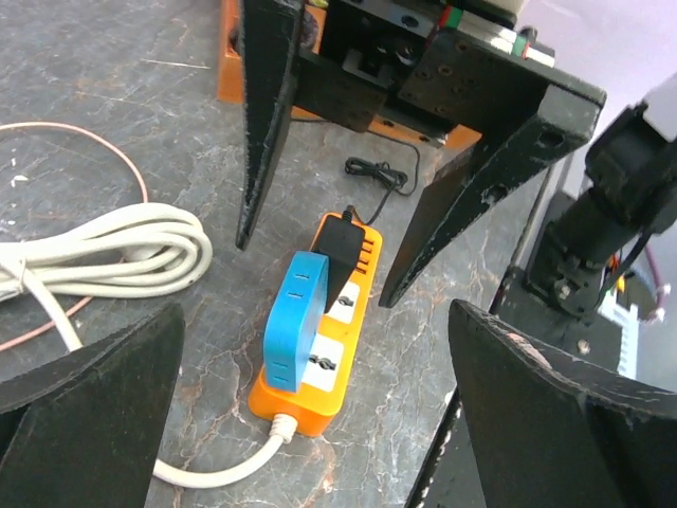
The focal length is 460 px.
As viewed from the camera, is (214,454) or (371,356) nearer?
(214,454)

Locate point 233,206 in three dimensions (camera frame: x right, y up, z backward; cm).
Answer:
(-8.4, 3.8, -36.3)

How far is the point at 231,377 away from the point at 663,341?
1.358ft

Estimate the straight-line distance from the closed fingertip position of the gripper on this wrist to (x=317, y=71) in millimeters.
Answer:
103

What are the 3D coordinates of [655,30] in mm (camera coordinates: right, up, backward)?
(409, 289, -603)

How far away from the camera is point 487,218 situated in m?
0.477

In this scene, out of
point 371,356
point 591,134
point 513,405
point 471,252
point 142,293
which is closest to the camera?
point 513,405

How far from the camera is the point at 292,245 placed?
0.359 metres

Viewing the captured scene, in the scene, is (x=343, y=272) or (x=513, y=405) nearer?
(x=513, y=405)

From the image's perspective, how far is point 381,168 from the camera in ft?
1.493

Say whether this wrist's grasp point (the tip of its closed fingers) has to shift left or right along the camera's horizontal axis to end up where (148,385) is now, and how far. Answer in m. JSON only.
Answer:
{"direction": "left", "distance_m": 0.041}

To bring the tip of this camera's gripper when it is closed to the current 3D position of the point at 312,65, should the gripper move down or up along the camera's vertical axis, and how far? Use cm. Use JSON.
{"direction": "up", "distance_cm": 9.6}

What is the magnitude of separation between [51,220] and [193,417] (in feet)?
0.543

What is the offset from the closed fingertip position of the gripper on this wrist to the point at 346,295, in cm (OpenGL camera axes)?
(1.3, -0.8, -15.2)

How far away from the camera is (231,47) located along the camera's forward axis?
0.431m

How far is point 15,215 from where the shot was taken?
289 mm

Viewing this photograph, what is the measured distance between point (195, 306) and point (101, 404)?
0.686ft

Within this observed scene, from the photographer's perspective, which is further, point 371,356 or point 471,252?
point 471,252

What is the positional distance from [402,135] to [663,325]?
1.079 ft

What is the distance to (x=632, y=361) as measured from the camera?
40.7cm

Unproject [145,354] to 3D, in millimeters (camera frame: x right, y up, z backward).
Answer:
(-49, -25, -114)

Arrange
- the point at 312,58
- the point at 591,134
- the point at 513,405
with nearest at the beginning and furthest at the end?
1. the point at 513,405
2. the point at 591,134
3. the point at 312,58

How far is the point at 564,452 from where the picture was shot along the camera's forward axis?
0.080 metres

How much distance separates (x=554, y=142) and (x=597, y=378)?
94mm

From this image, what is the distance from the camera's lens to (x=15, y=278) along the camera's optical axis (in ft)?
0.743

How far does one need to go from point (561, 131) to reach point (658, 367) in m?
0.371

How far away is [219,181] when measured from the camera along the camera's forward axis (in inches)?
14.81
